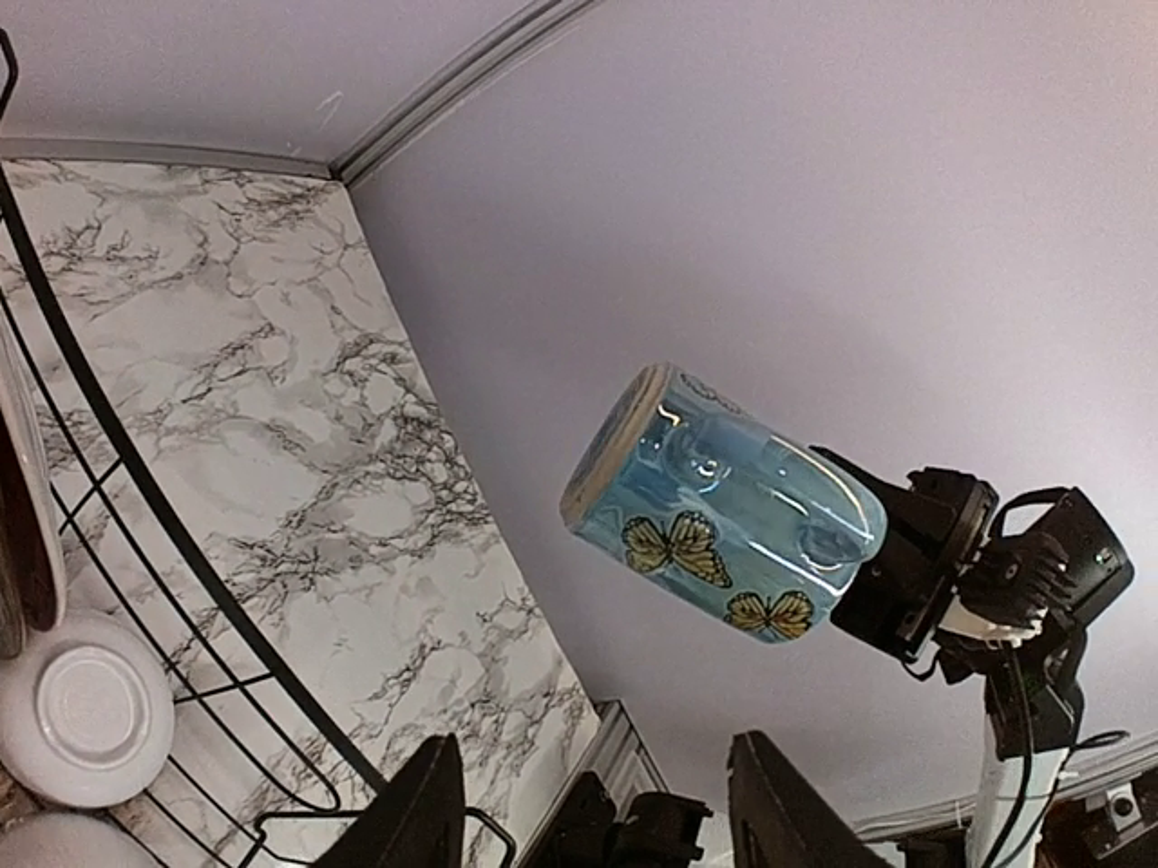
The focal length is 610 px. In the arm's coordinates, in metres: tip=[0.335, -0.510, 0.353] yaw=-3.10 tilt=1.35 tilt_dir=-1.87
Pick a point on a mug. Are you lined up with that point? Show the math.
Mug: pixel (721, 510)
Spot straight below the gripper: (128, 778)
Offset right in the image ~ 0.089 m
Offset up in the image ~ 0.109 m
Image right, in the arm's axes = (cos(yaw), sin(yaw)) = (cos(-3.10), sin(-3.10)) = (-0.999, -0.042)
Image up, in the arm's axes = (-sin(yaw), cos(yaw)) = (0.042, -0.999)
Move = offset right * image right + offset up * image up = 0.089 * (-0.999, -0.042) + 0.109 * (0.042, -0.999) = (-0.084, -0.113) m
Target = tip + move = (0.335, -0.510) + (-0.084, -0.113) = (0.251, -0.623) m
Length of the move = sqrt((-0.084)**2 + (-0.113)**2) = 0.141 m
Lined up (within 0.02 m)? 0.141 >= 0.02, so no
